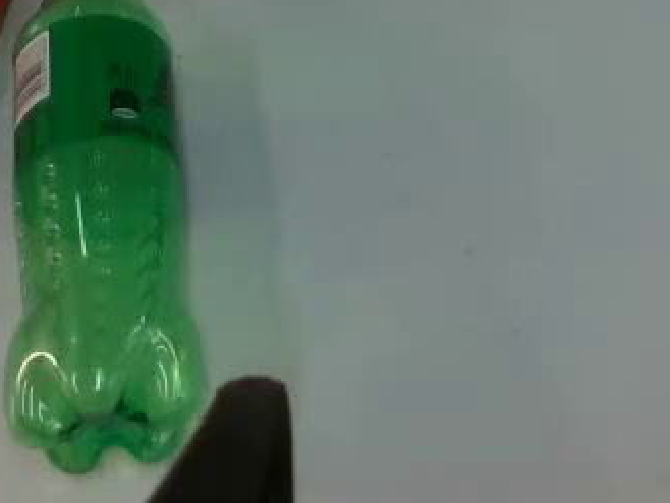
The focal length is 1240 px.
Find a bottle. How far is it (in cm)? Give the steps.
Position in the image: (104, 361)
Edges: (15, 189), (182, 189)
Apparent span = 182 − 15 = 167 px
Actual span ≈ 5.6 cm
Depth = focal length × actual span ÷ apparent span = 1240 × 5.6 ÷ 167 = 41.6 cm
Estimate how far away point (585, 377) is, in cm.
42.1
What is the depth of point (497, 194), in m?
0.47
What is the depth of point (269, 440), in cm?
9.9
